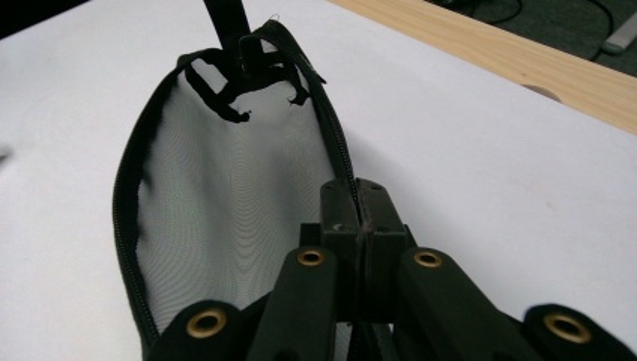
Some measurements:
How far does the camera sit from point (437, 211)? Round it. Say it as you would aloud.
Answer:
Twenty-two centimetres
What distance is point (356, 276) from the camera at? Round it. Say it as you would aloud.
Answer:
Eight centimetres
Let me check the distance from point (373, 69) to point (356, 276). Round it. Say it as you would aloud.
Answer:
Twenty-six centimetres
Report the depth value at point (32, 29). Round it. Say it as you would aloud.
Answer:
Forty-three centimetres
What distance is point (373, 69) from the camera at? Round it. Say it as you would aloud.
Answer:
Thirty centimetres
In terms of depth, which comes first from the camera: point (301, 286) or point (594, 98)?
Answer:
Point (301, 286)
